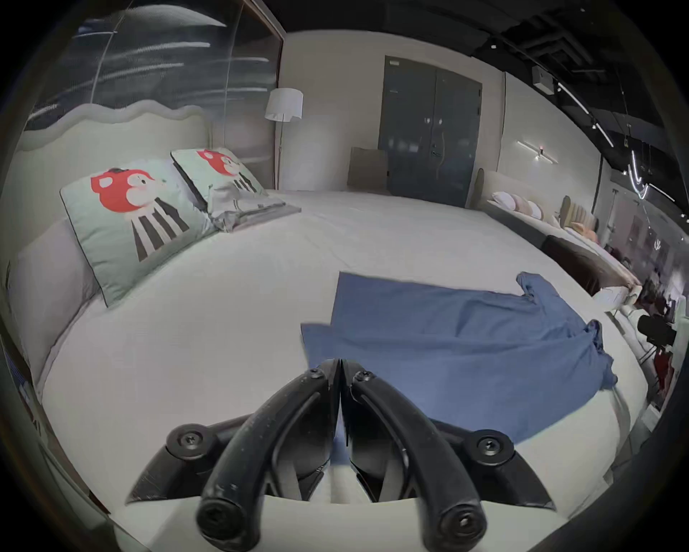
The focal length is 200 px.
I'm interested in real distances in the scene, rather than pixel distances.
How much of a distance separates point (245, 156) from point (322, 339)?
2.100 m

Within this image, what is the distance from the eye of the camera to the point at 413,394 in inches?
7.84

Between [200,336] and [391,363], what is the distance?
0.271 metres

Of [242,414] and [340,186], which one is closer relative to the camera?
[242,414]

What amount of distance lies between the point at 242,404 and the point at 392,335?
0.213 m

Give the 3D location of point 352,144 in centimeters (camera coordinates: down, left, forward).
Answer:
(-168.8, -9.7, 228.2)

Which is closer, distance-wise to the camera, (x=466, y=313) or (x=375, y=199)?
(x=466, y=313)

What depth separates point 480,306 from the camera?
0.333 metres

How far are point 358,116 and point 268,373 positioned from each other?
2.852 m

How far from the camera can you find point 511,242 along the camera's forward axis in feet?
2.409

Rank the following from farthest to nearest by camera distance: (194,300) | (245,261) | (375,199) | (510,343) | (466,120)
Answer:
(466,120), (375,199), (245,261), (194,300), (510,343)

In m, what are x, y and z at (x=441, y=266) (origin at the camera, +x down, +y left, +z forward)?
(-0.023, -0.235, 0.461)

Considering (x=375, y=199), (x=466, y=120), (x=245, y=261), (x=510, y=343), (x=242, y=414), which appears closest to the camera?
(x=242, y=414)

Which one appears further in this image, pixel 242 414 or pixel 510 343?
pixel 510 343

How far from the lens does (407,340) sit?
26.8cm

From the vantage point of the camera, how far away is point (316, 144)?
2266mm

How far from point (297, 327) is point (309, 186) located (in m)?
2.618

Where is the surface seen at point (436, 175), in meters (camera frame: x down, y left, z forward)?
(-1.415, -1.283, 2.467)

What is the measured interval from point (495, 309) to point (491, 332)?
7.3cm

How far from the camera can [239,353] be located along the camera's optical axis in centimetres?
23.0

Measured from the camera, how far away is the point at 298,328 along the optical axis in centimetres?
27.9

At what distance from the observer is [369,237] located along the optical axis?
0.576 metres

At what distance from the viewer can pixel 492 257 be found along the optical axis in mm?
546
